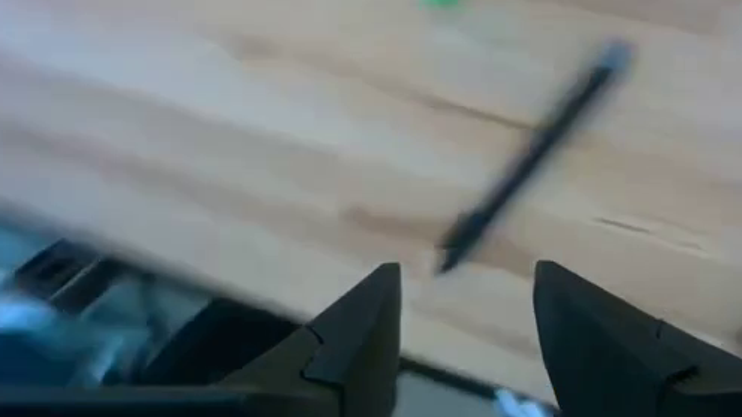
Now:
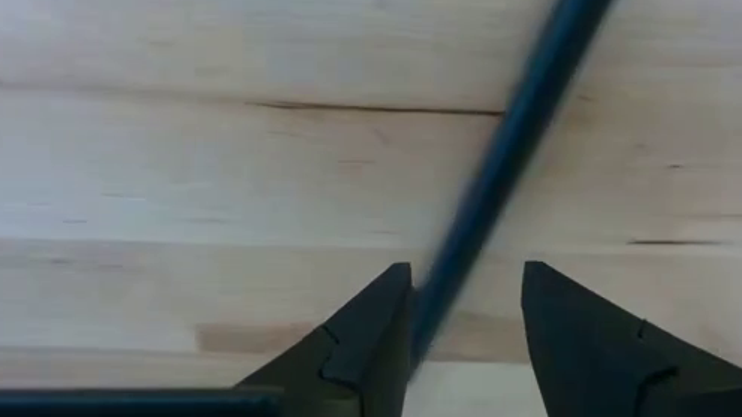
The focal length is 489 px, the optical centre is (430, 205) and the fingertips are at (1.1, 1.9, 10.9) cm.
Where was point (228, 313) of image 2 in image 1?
[362, 198]
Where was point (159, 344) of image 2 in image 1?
[318, 207]
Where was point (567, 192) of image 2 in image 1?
[564, 181]
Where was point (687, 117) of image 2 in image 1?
[639, 157]
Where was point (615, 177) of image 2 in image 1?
[593, 179]
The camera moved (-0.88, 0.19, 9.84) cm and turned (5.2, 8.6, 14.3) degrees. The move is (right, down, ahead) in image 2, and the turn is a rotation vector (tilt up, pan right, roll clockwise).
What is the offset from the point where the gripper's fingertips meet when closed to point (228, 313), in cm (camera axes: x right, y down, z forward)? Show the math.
Match in image 1: (362, 198)
Lens distortion: small
Without the rotation = (362, 198) rotated by (-5.2, -8.6, -14.3) degrees = (291, 270)
Parallax in x = 291 − 228 = 63 px
Pixels from centre = 291 − 430 = -139 px
Depth = (focal length × move right − pixels from centre × move ahead) ÷ parallax = (489 × (-0.88) − (-139) × 9.84) ÷ 63 = (-430.32 − (-1367.76)) ÷ 63 = 937.44 ÷ 63 = 14.9 cm
Right of the camera = (x − centre x) × depth ÷ focal length = (228 − 430) × 14.9 ÷ 489 = -6.2 cm
Down from the camera = (y − centre y) × depth ÷ focal length = (313 − 205) × 14.9 ÷ 489 = 3.3 cm
From the fingertips = (right, down, depth) − fingertips = (-6.2, 3.3, 14.9) − (1.1, 1.9, 10.9) = (-7.3, 1.4, 4.0) cm
Between the fingers? no
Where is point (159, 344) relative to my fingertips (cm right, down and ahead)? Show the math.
Match in image 1: (318, 207)
Lens distortion: small
Without the rotation = (318, 207) rotated by (-5.2, -8.6, -14.3) degrees = (247, 291)
Parallax in x = 247 − 159 = 88 px
Pixels from centre = 247 − 430 = -183 px
Depth = (focal length × move right − pixels from centre × move ahead) ÷ parallax = (489 × (-0.88) − (-183) × 9.84) ÷ 88 = (-430.32 − (-1800.72)) ÷ 88 = 1370.4 ÷ 88 = 15.6 cm
Right of the camera ≈ -8.8 cm
Down from the camera ≈ 4.5 cm
From the fingertips = (right, down, depth) − fingertips = (-8.8, 4.5, 15.6) − (1.1, 1.9, 10.9) = (-9.9, 2.6, 4.7) cm
Between the fingers? no
